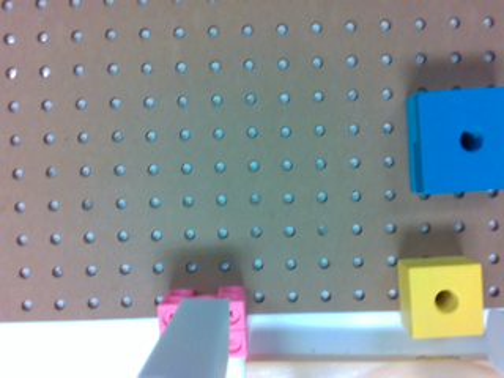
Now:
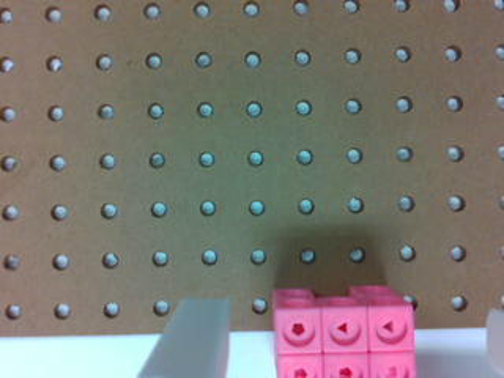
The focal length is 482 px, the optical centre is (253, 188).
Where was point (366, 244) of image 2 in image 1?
[230, 259]
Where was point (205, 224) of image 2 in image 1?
[121, 247]
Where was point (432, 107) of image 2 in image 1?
[272, 167]
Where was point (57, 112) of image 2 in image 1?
[18, 172]
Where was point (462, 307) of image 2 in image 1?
[294, 299]
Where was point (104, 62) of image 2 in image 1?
[49, 137]
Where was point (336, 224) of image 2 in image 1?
[210, 246]
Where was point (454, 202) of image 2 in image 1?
[289, 230]
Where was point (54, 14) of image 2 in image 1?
[14, 105]
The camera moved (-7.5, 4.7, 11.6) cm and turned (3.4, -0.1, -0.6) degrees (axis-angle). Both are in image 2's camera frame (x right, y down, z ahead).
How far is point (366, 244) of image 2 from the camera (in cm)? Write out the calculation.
Match in image 1: (230, 259)
Lens distortion: small
With the camera's turn undone = (230, 259) rotated by (-3.4, 0.1, 0.6) degrees = (230, 288)
Shift in x = 230 - 366 = -136 px
Pixels from centre = 230 - 253 = -23 px
Depth = (focal length * move right - pixels from centre * move ahead) / shift = (482 * (-7.5) - (-23) * 11.6) / (-136) = (-3615 - (-266.8)) / (-136) = -3348.2 / (-136) = 24.6 cm
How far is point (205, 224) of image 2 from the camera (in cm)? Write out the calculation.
Match in image 1: (121, 247)
Lens distortion: small
With the camera's turn undone = (121, 247) rotated by (-3.4, 0.1, 0.6) degrees = (120, 275)
Shift in x = 120 - 205 = -85 px
Pixels from centre = 120 - 253 = -133 px
Depth = (focal length * move right - pixels from centre * move ahead) / shift = (482 * (-7.5) - (-133) * 11.6) / (-85) = (-3615 - (-1542.8)) / (-85) = -2072.2 / (-85) = 24.4 cm
